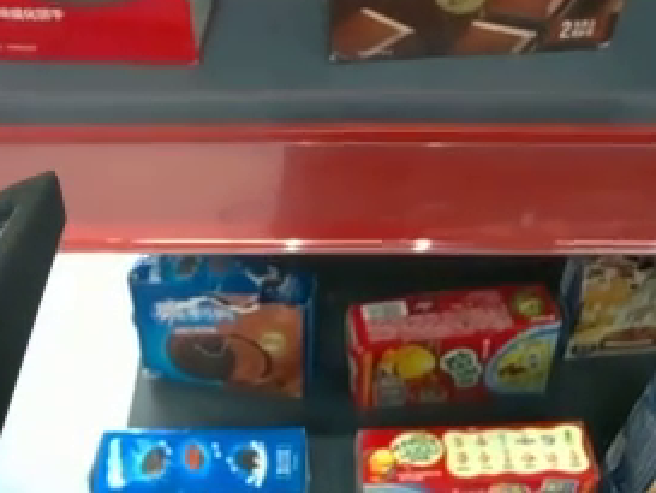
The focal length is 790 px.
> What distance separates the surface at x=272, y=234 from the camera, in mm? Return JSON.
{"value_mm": 241}
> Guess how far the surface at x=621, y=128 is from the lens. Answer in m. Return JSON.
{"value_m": 0.231}
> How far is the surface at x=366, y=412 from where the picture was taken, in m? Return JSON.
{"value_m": 0.597}
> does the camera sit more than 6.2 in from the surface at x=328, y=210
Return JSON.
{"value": true}
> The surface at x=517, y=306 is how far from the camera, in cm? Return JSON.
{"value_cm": 55.5}
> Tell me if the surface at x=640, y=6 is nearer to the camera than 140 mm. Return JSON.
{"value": false}
